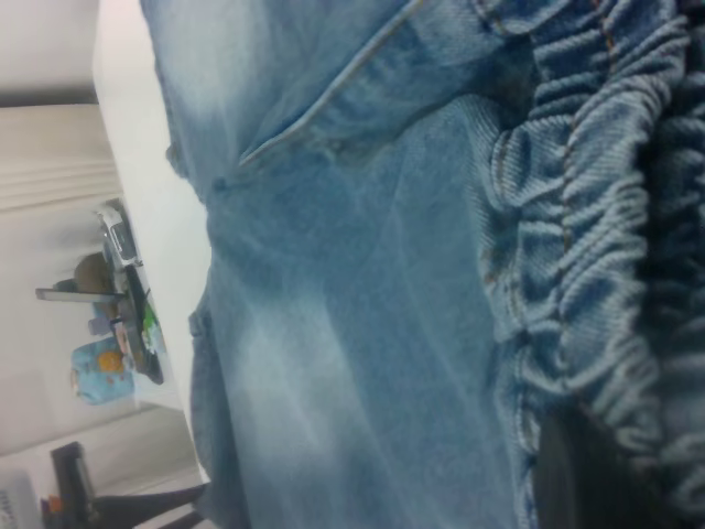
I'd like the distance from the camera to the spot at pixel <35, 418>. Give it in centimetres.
~220.6 centimetres
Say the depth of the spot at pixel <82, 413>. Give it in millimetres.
~2254 millimetres
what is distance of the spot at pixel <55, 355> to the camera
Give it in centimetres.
~221.9 centimetres
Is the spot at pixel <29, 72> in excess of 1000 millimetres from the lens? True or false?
False
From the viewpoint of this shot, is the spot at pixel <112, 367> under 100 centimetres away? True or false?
False
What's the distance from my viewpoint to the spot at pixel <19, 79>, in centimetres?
~87.1 centimetres
